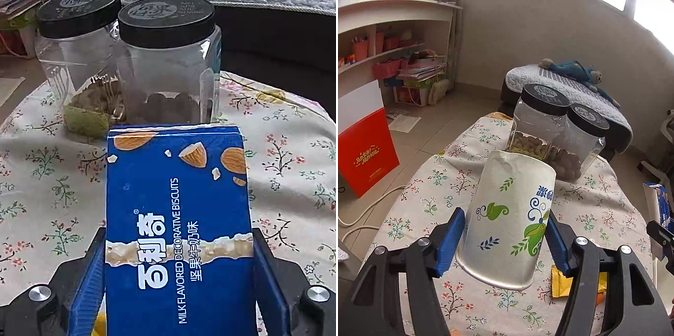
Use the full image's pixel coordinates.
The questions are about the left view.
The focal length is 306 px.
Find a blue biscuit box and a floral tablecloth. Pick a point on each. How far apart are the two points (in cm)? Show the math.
Blue biscuit box: at (178, 247), depth ≈ 10.5 cm
Floral tablecloth: at (9, 213), depth ≈ 29.6 cm
Offset across the image ≈ 19.2 cm
Depth offset = 29.6 - 10.5 = 19.1 cm
Distance = sqrt(offset across the image^2 + depth offset^2) = sqrt(19.2^2 + 19.1^2) = 27.1 cm
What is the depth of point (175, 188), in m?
0.113
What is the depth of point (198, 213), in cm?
11.0
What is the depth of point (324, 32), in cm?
44.6
